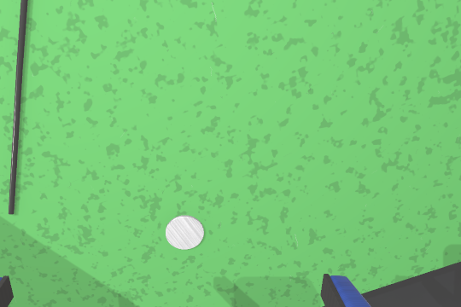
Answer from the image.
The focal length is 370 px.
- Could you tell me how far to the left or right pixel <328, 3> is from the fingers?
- 8.2 centimetres to the right.
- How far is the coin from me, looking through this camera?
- 24.5 centimetres.
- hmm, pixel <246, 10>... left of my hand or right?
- Right.
